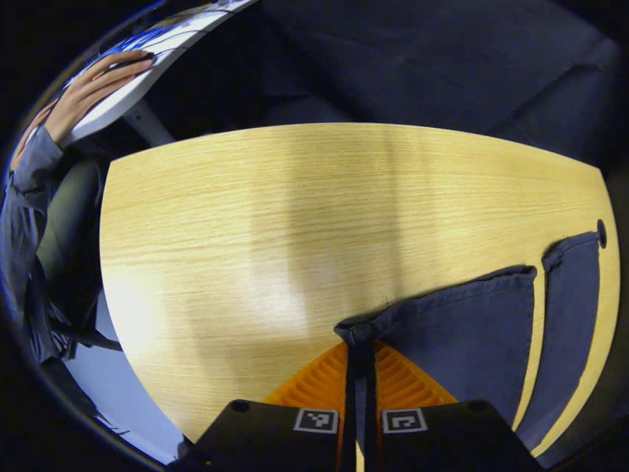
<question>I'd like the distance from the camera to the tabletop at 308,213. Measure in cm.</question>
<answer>~15.4 cm</answer>
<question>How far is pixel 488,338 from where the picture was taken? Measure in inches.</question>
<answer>~5.4 in</answer>
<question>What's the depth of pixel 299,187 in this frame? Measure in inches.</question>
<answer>~6.2 in</answer>
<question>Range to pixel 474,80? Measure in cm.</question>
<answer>~34.7 cm</answer>
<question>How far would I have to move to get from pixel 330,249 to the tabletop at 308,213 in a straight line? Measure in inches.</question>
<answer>~1.2 in</answer>
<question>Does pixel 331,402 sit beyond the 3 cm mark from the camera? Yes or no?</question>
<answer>yes</answer>
